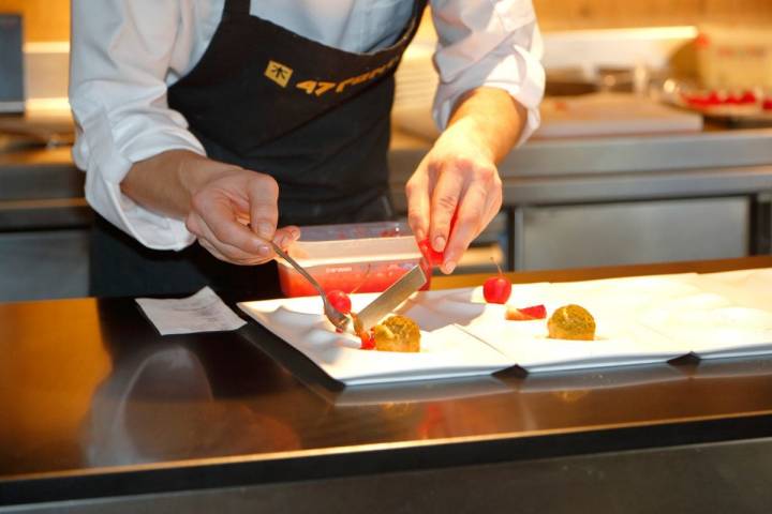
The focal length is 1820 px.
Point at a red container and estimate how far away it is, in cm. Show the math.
Pixel: (351, 257)
Edges: (279, 269), (417, 246)
Apparent size = √((417 - 279)² + (269 - 246)²) = 140 px
Real size ≈ 15.0 cm
Distance from the camera = focal length × real size / apparent size = 1820 × 15.0 / 140 = 195.0 cm
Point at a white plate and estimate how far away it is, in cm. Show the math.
Pixel: (376, 364)
Edges: (239, 306), (509, 366)
Apparent size = √((509 - 239)² + (366 - 306)²) = 277 px
Real size ≈ 26.3 cm
Distance from the camera = focal length × real size / apparent size = 1820 × 26.3 / 277 = 172.8 cm
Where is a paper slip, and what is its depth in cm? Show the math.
Pixel: (191, 314)
Edges: (142, 308), (246, 321)
Apparent size = √((246 - 142)² + (321 - 308)²) = 105 px
Real size ≈ 11.2 cm
Distance from the camera = focal length × real size / apparent size = 1820 × 11.2 / 105 = 194.1 cm
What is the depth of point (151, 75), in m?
2.126
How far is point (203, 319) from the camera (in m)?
1.923
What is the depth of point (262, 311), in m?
1.896
